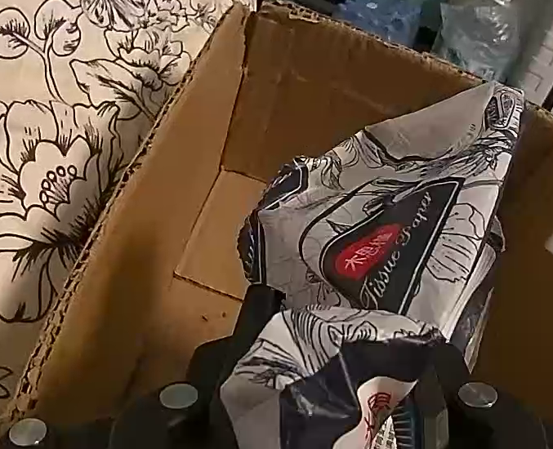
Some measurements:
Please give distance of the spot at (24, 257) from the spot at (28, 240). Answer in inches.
about 0.3in
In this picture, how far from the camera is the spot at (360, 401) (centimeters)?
about 8.6cm
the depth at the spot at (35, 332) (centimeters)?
about 21.0cm
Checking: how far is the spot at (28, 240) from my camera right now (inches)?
about 8.6in
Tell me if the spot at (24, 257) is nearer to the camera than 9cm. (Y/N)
N
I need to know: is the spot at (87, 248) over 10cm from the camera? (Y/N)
Y
